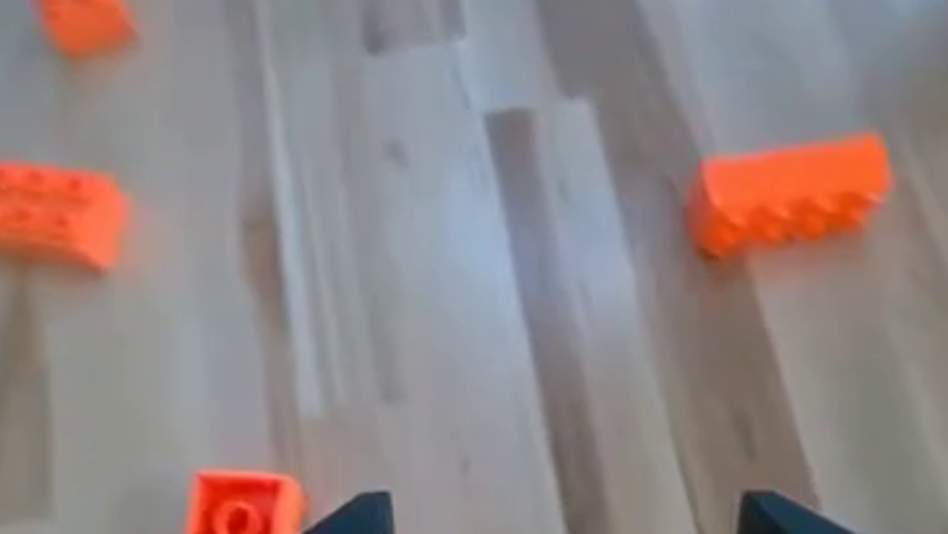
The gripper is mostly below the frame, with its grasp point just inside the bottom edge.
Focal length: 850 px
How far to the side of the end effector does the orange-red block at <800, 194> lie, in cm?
9.7 centimetres to the right
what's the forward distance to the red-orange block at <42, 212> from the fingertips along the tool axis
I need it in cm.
about 22.4 centimetres
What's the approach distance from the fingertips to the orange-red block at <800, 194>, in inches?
about 8.0 inches
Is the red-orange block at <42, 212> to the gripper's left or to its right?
left
